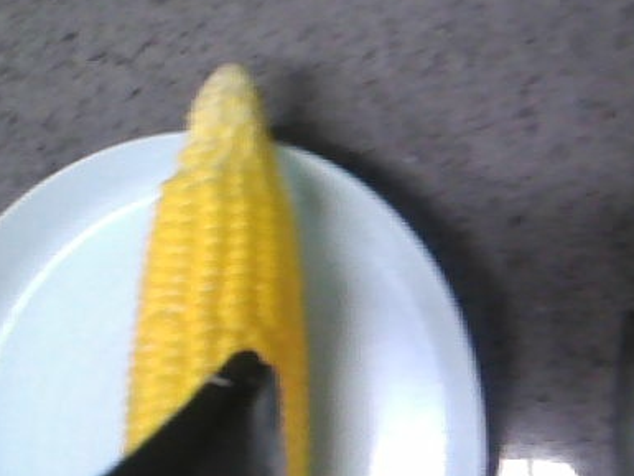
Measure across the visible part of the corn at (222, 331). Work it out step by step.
True size ≈ 4.1 cm
Edge pixels: (137, 331), (303, 331)
Size in pixels = 303 − 137 = 166 px
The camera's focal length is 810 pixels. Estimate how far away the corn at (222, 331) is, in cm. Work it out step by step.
Distance from the camera = focal length × true size / size in pixels = 810 × 4.1 / 166 = 20.0 cm
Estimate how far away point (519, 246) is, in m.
0.24
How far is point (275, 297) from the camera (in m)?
0.21
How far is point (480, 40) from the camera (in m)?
0.25
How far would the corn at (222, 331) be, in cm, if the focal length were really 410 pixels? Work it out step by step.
Distance from the camera = focal length × true size / size in pixels = 410 × 4.1 / 166 = 10.1 cm
